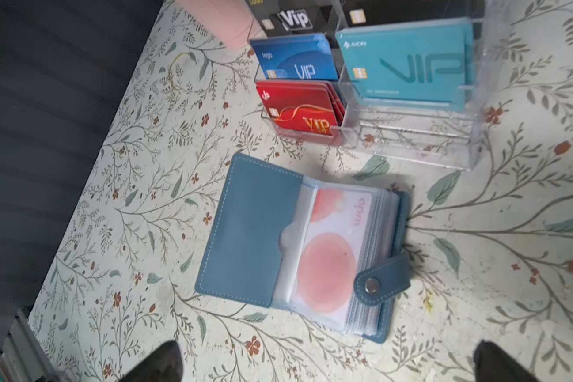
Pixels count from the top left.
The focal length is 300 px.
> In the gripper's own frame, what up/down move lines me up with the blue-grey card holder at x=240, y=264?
0.066 metres down
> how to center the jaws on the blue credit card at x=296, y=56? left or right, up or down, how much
0.024 metres left, 0.068 metres up
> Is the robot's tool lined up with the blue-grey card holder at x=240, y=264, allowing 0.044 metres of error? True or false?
False
